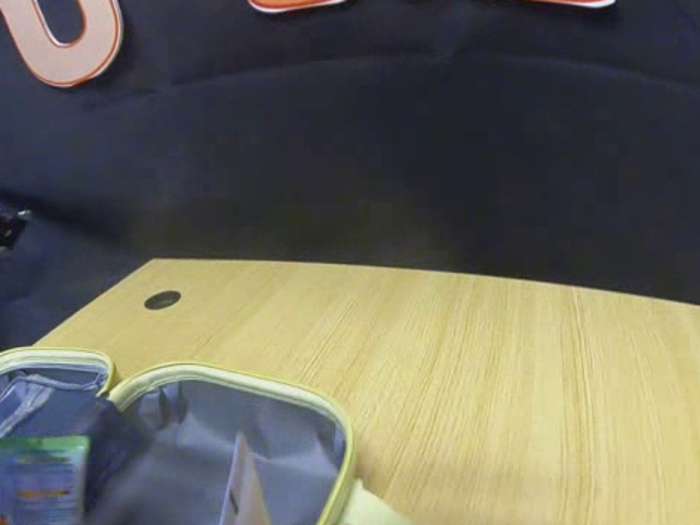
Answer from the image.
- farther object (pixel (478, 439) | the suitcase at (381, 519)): Pixel (478, 439).
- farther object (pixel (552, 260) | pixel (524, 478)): Pixel (552, 260).
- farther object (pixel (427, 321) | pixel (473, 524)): Pixel (427, 321).
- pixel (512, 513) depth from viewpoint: 27.6cm.
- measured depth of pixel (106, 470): 28.4cm.
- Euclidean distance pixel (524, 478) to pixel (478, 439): 5.4cm.
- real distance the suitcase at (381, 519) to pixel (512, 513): 10.9cm.
